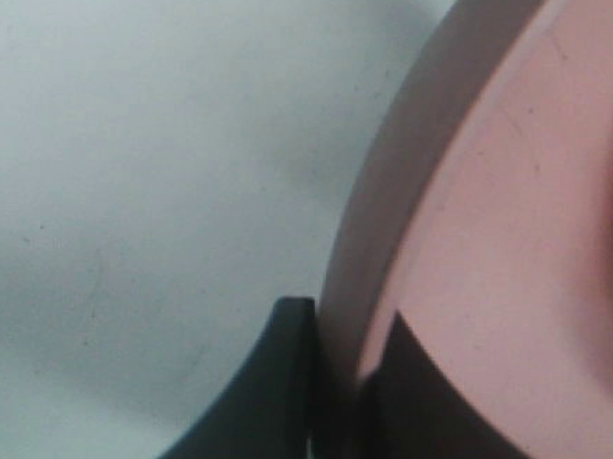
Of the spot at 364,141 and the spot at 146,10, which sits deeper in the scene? the spot at 364,141
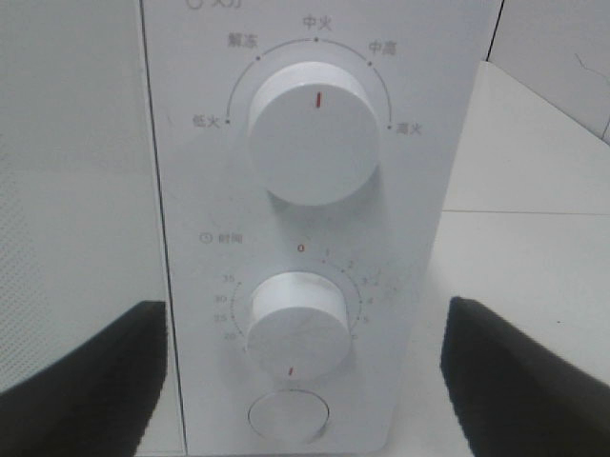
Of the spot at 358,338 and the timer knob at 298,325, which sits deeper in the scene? the spot at 358,338
